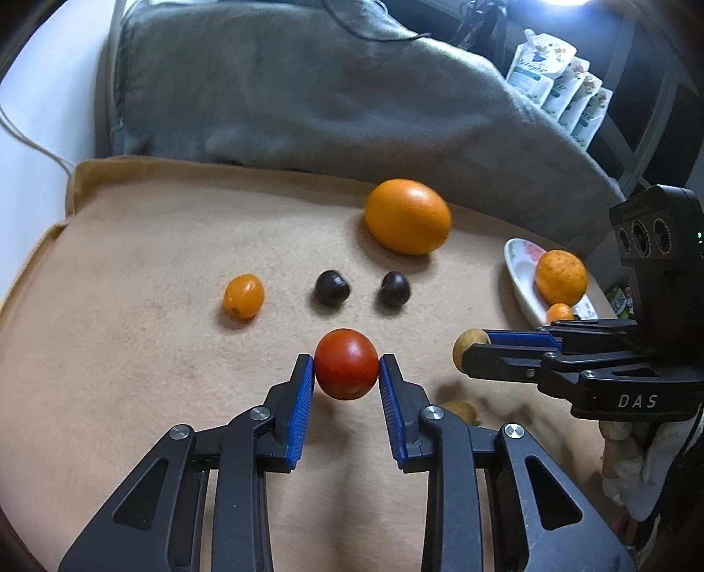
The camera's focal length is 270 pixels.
- Not the length, the width: how wide is the red tomato located at column 346, row 360?
- 0.028 m
- Which is the more distant of the floral white plate located at column 522, row 255 and the tan cloth located at column 118, row 346?
- The floral white plate
- I'd like the distance from the camera to the grey blanket located at column 255, row 84.
- 0.179 m
